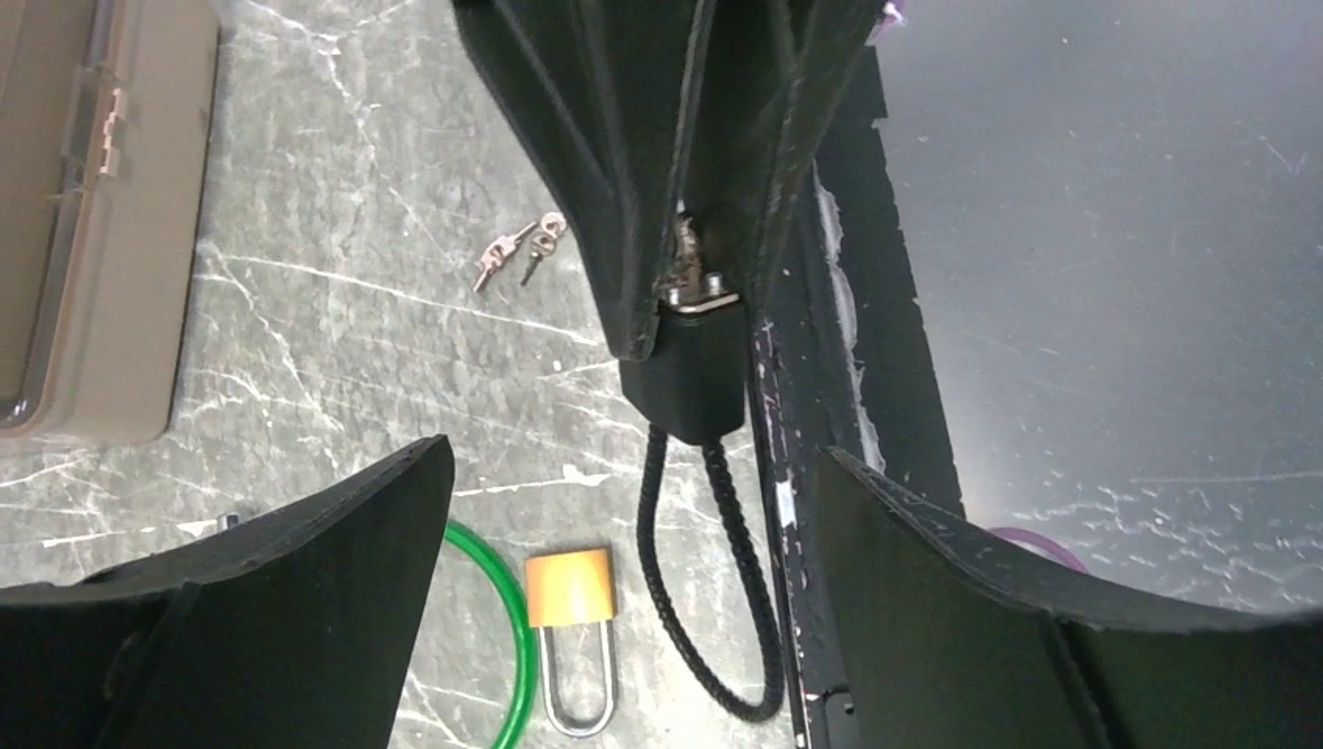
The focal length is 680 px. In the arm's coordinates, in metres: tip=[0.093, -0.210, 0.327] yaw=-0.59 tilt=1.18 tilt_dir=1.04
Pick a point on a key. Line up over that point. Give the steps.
Key: pixel (503, 248)
Going straight down, the gripper lands at: (715, 539)
Offset right in the image ≈ -0.160 m
Offset up in the image ≈ 0.216 m
Image right, in the arm's axes = (cos(yaw), sin(yaw)) = (cos(-0.59), sin(-0.59)) = (0.831, -0.556)
Image up, in the arm's axes = (-sin(yaw), cos(yaw)) = (0.556, 0.831)
Move = offset right × image right + offset up × image up = -0.160 × (0.831, -0.556) + 0.216 × (0.556, 0.831) = (-0.013, 0.268) m
New position = tip + move = (0.093, -0.210) + (-0.013, 0.268) = (0.080, 0.058) m
Distance to move = √((-0.013)² + 0.268²) = 0.268 m
Lined up to begin with (within 0.02 m)? 0.268 ≥ 0.02, so no
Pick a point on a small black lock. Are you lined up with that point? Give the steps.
Small black lock: pixel (682, 386)
Going straight down, the gripper lands at: (715, 539)
Offset right in the image ≈ 0.012 m (measured parallel to the ground, though from here the point appears left of the landing spot)
Offset up in the image ≈ 0.013 m
Image right, in the arm's axes = (cos(yaw), sin(yaw)) = (cos(-0.59), sin(-0.59)) = (0.831, -0.556)
Image up, in the arm's axes = (-sin(yaw), cos(yaw)) = (0.556, 0.831)
Move = offset right × image right + offset up × image up = 0.012 × (0.831, -0.556) + 0.013 × (0.556, 0.831) = (0.017, 0.004) m
New position = tip + move = (0.093, -0.210) + (0.017, 0.004) = (0.110, -0.206) m
Distance to move = √(0.017² + 0.004²) = 0.017 m
Lined up (within 0.02 m)? 0.017 < 0.02, so yes
